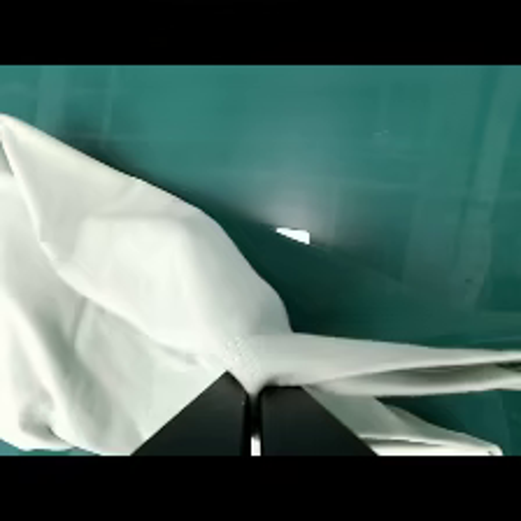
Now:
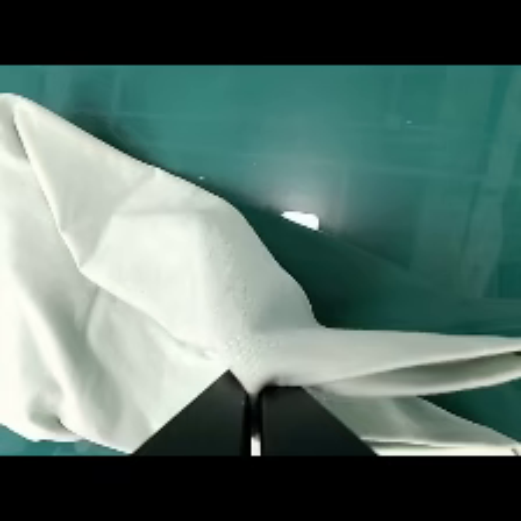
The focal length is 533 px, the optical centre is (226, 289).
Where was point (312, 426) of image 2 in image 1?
on the gripper
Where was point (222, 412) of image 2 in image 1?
on the gripper
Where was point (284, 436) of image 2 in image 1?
on the gripper
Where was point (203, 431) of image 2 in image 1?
on the gripper
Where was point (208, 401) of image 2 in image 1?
on the gripper
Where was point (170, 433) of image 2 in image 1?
on the gripper
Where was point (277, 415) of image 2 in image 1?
on the gripper
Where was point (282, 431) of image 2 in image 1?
on the gripper
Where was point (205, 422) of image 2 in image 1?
on the gripper
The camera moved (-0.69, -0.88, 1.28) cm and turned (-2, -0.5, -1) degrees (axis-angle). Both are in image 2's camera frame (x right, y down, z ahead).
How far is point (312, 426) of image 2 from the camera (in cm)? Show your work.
Same point in image 1: it moves with the camera, so can't triangulate
Estimated depth ≈ 11.6 cm
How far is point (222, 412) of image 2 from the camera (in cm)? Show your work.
Same point in image 1: it moves with the camera, so can't triangulate
Estimated depth ≈ 12.4 cm
